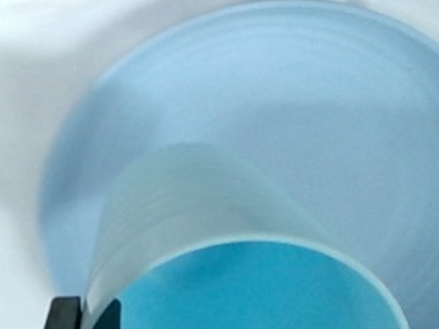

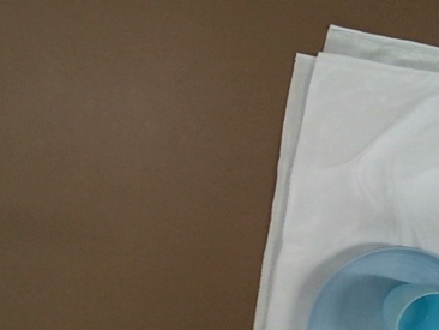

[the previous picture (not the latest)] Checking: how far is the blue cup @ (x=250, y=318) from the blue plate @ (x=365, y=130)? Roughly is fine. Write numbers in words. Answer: Ten centimetres
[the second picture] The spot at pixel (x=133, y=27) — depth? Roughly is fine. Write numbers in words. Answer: Fifty-two centimetres
